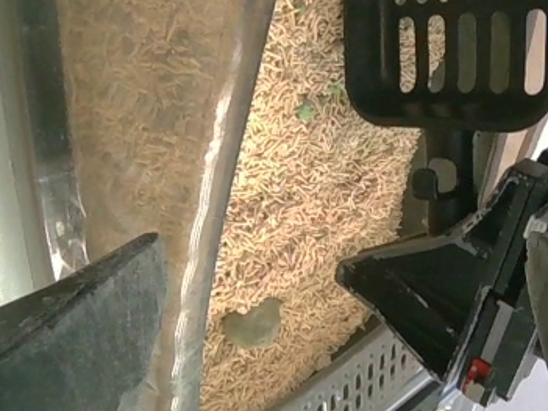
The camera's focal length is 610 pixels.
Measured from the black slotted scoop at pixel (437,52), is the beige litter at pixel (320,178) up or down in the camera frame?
down

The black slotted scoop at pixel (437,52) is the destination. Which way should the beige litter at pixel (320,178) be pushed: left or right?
right

